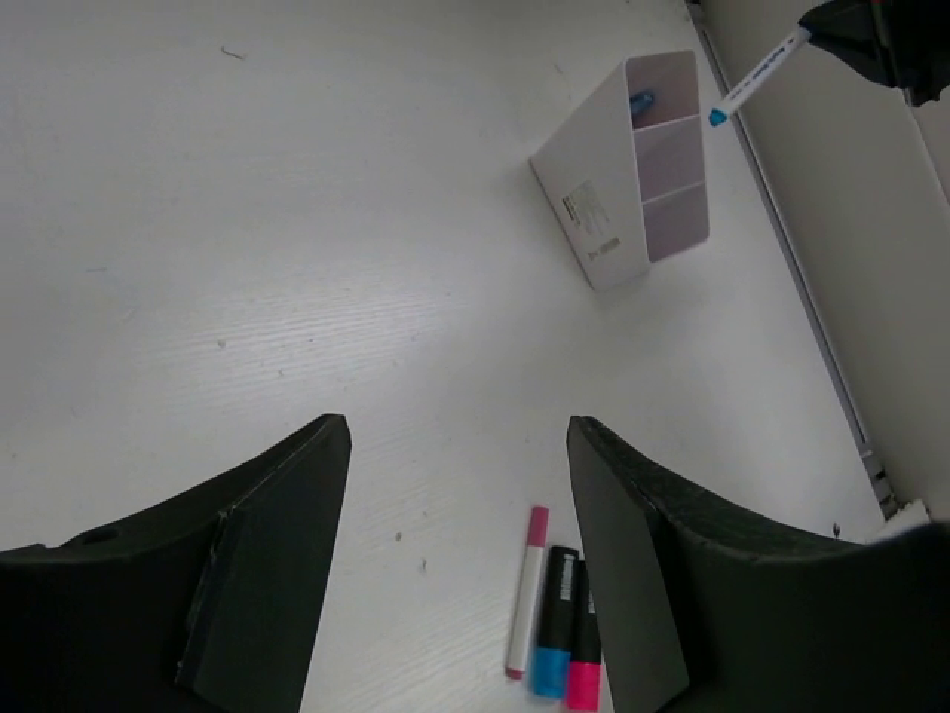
Question: If we only count the gripper's forward direction, how far is the marker at x=520, y=649 from the fingertips? A rough figure will do.
Answer: 2 cm in the pointing direction.

Question: If we only count the gripper's forward direction, how far is the box at x=621, y=177 from the fingertips? A rough figure will do.
Answer: 32 cm in the pointing direction.

Question: Left or right: which way must the jaws travel to line up with the marker at x=520, y=649?
Answer: Looks like right.

Question: Align with the box at x=621, y=177: left or right?
Answer: Right, I think.

